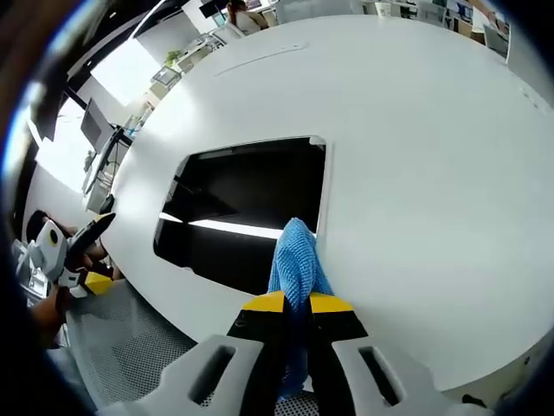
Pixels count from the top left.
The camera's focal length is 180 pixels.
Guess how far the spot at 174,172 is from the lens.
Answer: Approximately 25.7 centimetres.
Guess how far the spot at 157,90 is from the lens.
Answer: Approximately 224.9 centimetres.
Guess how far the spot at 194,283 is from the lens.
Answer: Approximately 16.8 centimetres.
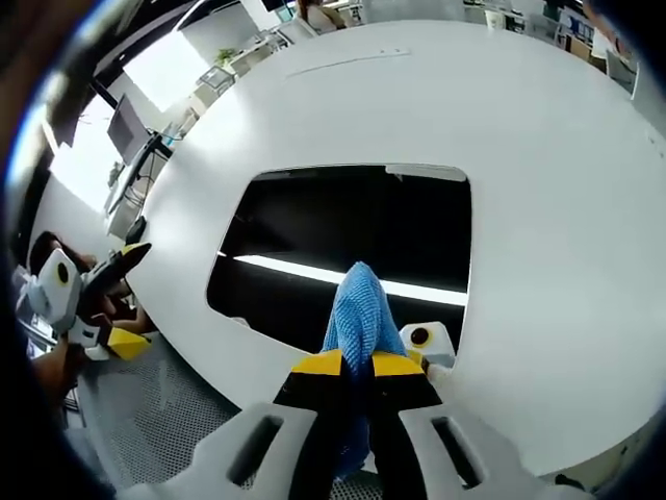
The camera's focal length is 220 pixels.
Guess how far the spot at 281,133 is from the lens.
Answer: Approximately 26.3 centimetres.
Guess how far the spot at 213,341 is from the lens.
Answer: Approximately 17.4 centimetres.
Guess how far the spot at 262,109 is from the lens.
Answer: Approximately 33.1 centimetres.
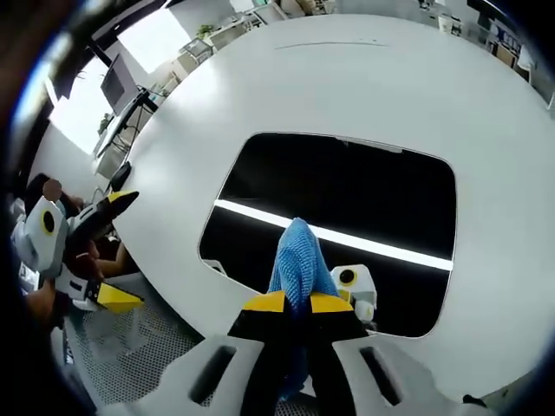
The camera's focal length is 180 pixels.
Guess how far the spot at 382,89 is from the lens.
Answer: Approximately 18.3 centimetres.
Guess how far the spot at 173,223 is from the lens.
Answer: Approximately 20.7 centimetres.
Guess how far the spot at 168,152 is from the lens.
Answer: Approximately 28.3 centimetres.
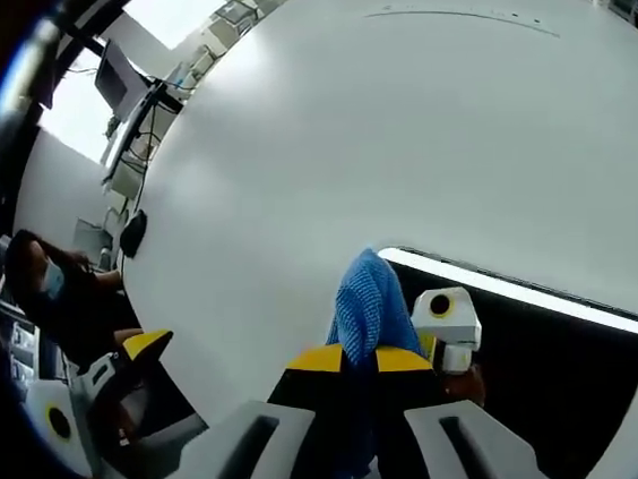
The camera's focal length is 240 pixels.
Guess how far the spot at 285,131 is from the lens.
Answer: Approximately 22.0 centimetres.
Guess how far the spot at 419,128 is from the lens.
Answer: Approximately 15.3 centimetres.
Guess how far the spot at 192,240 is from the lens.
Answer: Approximately 24.9 centimetres.
